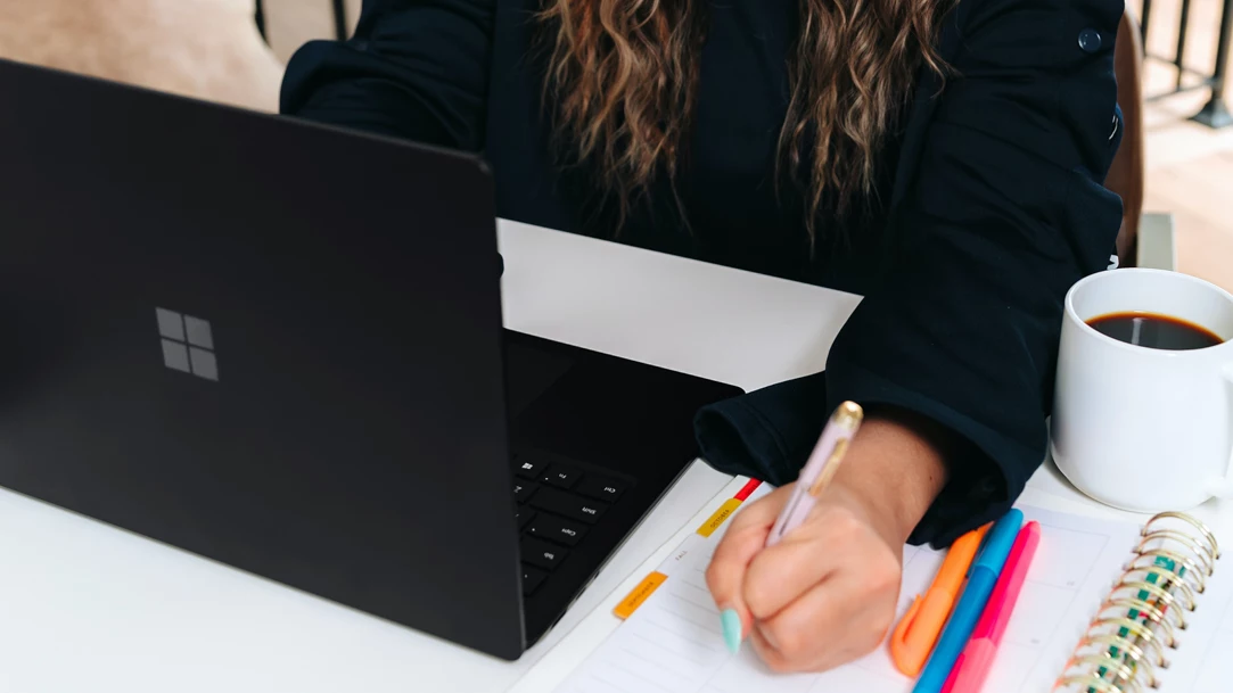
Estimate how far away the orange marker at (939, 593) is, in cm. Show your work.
Opposite edges: (984, 525), (907, 676)
Real size across the view ≈ 8.0 cm
Size in the image = √((984 - 907)² + (676 - 525)²) = 169 px
Focal length ≈ 1140 px
Distance from the camera = focal length · real size / size in the image = 1140 · 8.0 / 169 = 54.0 cm
